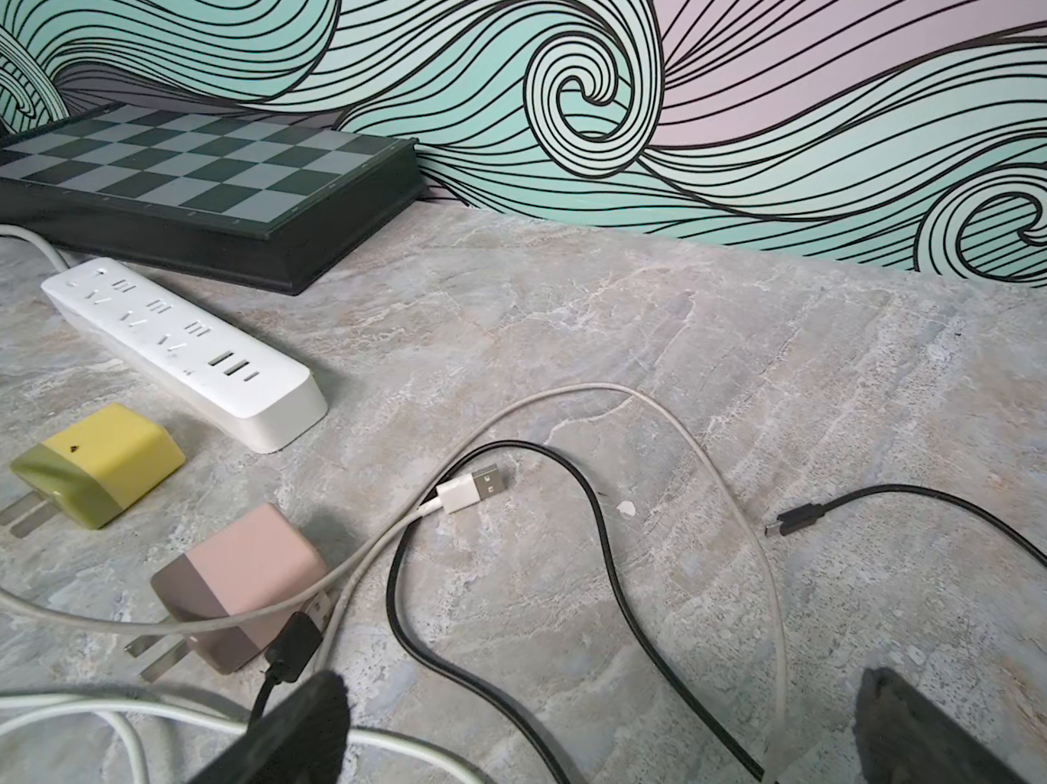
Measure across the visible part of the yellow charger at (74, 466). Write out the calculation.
Physical span ≈ 4.6 cm
Edge pixels: (53, 435), (111, 519)
Span in pixels = √((111 - 53)² + (519 - 435)²) = 102 px
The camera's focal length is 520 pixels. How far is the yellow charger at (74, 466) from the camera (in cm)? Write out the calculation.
Depth = focal length × physical span / span in pixels = 520 × 4.6 / 102 = 23.5 cm
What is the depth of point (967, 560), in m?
0.219
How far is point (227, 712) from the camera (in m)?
0.182
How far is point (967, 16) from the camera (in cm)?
32.7
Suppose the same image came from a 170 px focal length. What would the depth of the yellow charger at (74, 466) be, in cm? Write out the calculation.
Depth = focal length × physical span / span in pixels = 170 × 4.6 / 102 = 7.7 cm
